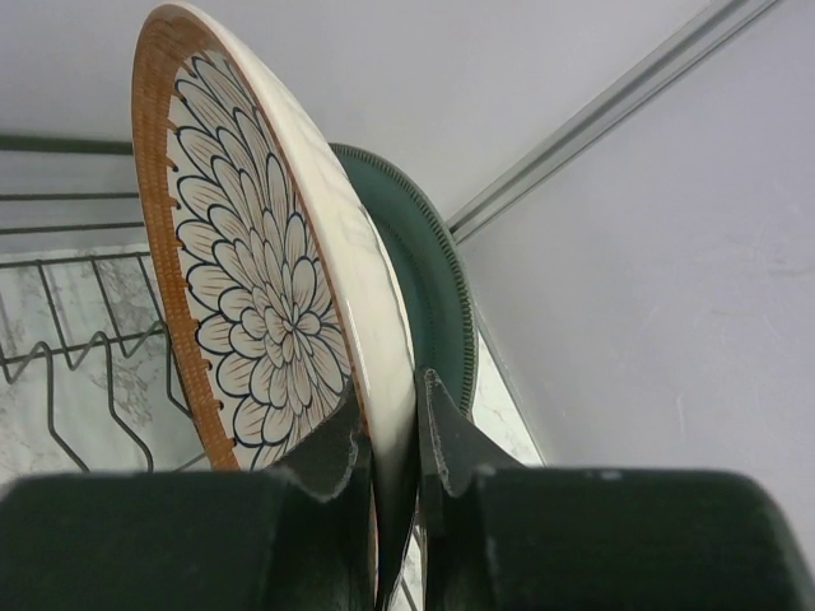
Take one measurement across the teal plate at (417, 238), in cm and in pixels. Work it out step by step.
Physical size ≈ 13.0 cm
Edge pixels: (378, 157), (473, 402)
Apparent size = sqrt((473 - 378)^2 + (402 - 157)^2) = 263 px
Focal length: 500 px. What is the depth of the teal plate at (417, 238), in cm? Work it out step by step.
Distance from the camera = focal length * physical size / apparent size = 500 * 13.0 / 263 = 24.7 cm
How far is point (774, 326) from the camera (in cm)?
44.1
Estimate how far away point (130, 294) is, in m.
0.36
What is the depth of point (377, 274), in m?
0.11
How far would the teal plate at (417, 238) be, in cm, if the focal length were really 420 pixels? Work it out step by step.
Distance from the camera = focal length * physical size / apparent size = 420 * 13.0 / 263 = 20.8 cm
